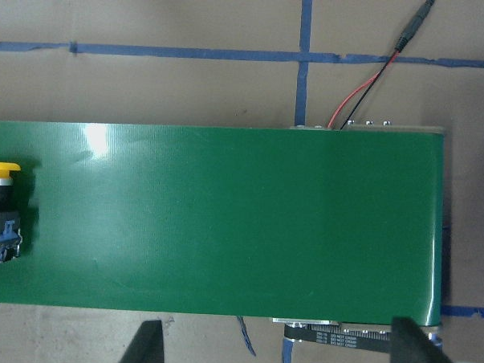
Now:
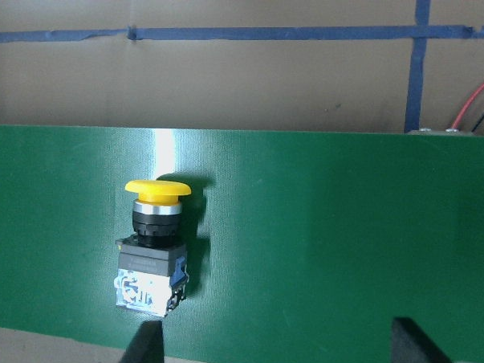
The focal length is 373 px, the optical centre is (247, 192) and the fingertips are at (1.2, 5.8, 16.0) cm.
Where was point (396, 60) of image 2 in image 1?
[286, 77]
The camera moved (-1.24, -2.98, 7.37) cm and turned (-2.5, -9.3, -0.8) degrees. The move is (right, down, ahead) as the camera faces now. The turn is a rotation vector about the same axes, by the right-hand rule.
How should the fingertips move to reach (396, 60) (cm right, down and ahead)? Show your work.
In image 1: (286, 77)
Lens distortion: small
Corrected for the turn = (286, 77) rotated by (2.5, 9.3, 0.8) degrees = (352, 56)
Parallax in x = 352 - 396 = -44 px
Pixels from centre = 352 - 247 = 105 px
Depth = (focal length × move right - pixels from centre × move ahead) / parallax = (373 × (-1.24) - 105 × 7.37) / (-44) = (-462.52 - 773.85) / (-44) = -1236.37 / (-44) = 28.1 cm
Right of the camera = (x - centre x) × depth / focal length = (396 - 247) × 28.1 / 373 = 11.2 cm
Down from the camera = (y - centre y) × depth / focal length = (60 - 192) × 28.1 / 373 = -9.9 cm
Offset = (right, down, depth) - fingertips = (11.2, -9.9, 28.1) - (1.2, 5.8, 16.0) = (10.0, -15.7, 12.1) cm
Between the fingers? no
